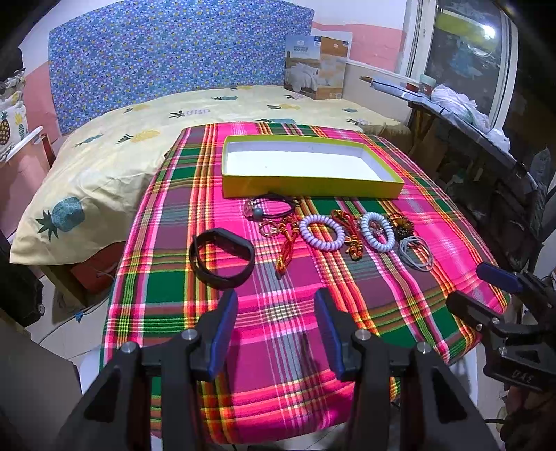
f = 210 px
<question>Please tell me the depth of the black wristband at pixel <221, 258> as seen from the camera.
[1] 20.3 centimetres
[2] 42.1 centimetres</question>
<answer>[1] 20.3 centimetres</answer>
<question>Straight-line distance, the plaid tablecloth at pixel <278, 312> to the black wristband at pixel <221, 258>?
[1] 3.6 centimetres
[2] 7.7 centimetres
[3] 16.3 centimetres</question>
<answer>[2] 7.7 centimetres</answer>
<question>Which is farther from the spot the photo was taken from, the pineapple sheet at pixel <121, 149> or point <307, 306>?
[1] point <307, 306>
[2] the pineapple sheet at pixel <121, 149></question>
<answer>[2] the pineapple sheet at pixel <121, 149></answer>
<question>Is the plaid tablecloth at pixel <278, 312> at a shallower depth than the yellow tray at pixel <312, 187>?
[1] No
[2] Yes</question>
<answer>[2] Yes</answer>
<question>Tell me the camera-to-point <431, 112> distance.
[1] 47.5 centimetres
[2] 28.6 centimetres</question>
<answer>[1] 47.5 centimetres</answer>
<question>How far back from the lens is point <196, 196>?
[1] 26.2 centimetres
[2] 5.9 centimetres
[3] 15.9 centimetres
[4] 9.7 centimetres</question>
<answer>[1] 26.2 centimetres</answer>
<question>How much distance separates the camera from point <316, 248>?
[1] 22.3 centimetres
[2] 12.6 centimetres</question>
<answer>[1] 22.3 centimetres</answer>
